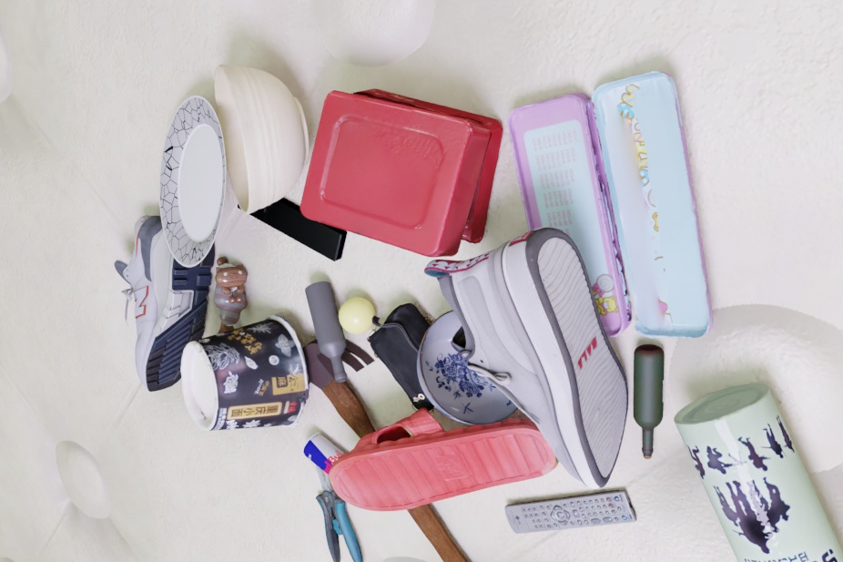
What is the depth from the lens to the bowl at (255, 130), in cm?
86.1
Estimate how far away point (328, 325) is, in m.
0.899
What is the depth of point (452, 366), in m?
0.781
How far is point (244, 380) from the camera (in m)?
0.918
